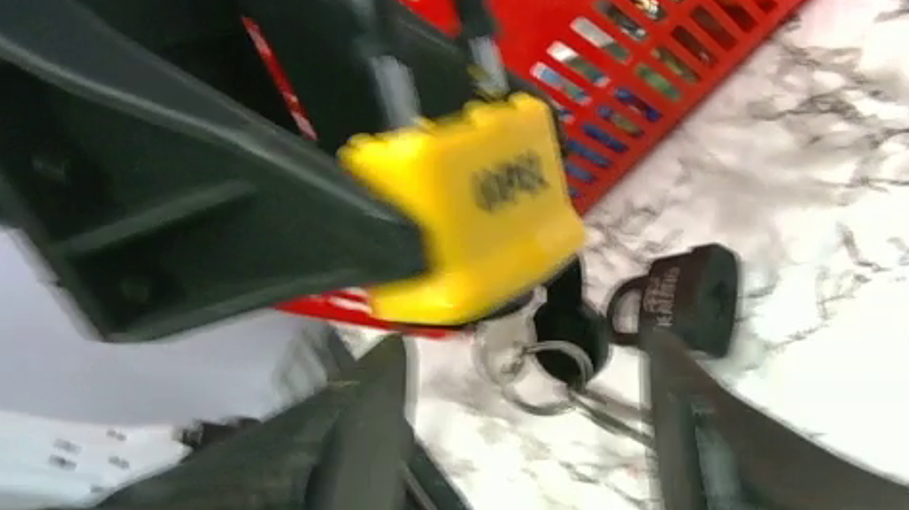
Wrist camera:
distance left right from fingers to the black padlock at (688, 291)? Just about 72 millimetres to the right.
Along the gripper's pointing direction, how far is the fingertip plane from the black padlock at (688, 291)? 145 millimetres from the fingertips.
